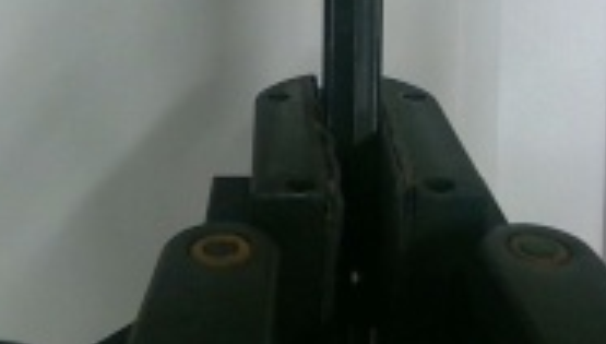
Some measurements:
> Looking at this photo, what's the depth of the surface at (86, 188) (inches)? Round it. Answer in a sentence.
The distance from the camera to the surface at (86, 188) is 6 in.
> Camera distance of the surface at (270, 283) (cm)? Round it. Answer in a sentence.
The surface at (270, 283) appears at a camera distance of 7 cm.
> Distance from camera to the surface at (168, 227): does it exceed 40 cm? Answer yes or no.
no
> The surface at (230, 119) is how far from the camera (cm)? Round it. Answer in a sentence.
In this image, the depth of the surface at (230, 119) is roughly 16 cm.
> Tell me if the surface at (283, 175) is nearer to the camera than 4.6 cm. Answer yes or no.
no
